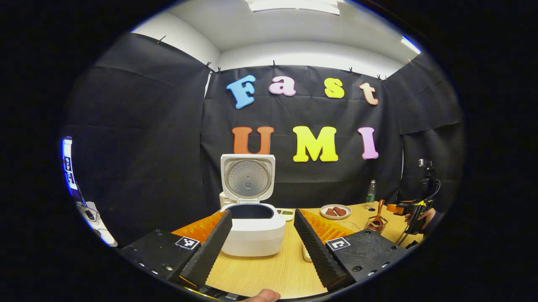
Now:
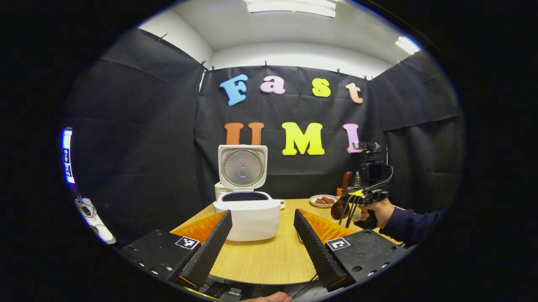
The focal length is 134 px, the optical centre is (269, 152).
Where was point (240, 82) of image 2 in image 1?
[248, 83]
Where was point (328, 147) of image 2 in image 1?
[342, 153]
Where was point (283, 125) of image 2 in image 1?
[294, 129]
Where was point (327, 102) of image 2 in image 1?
[341, 104]
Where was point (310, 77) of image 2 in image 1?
[322, 77]
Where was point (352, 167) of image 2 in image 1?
[366, 175]
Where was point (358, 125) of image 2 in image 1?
[374, 128]
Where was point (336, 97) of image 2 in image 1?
[350, 98]
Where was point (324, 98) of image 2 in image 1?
[338, 99]
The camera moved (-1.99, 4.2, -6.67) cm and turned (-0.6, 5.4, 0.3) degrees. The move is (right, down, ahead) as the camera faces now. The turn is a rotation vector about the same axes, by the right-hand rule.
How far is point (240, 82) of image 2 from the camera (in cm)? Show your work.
Same point in image 1: (248, 83)
Lens distortion: too large to triangulate
Depth by eye ~ 109.2 cm
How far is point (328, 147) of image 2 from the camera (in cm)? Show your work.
Same point in image 1: (342, 153)
Lens distortion: too large to triangulate
Depth by eye ~ 105.3 cm
